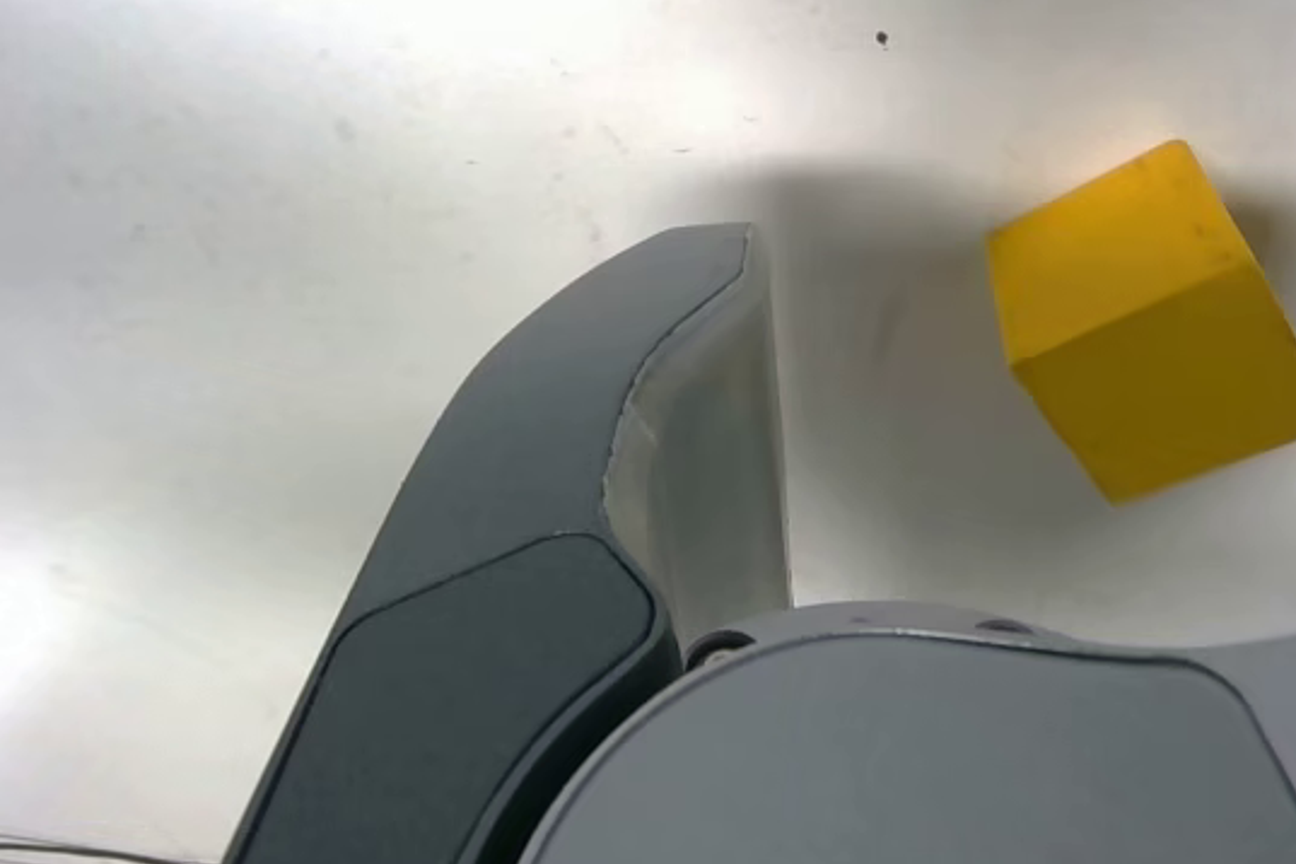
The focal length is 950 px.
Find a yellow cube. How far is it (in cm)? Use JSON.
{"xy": [1152, 343], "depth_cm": 14.7}
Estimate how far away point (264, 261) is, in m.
0.205
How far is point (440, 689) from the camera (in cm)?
6.6
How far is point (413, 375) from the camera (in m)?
0.221
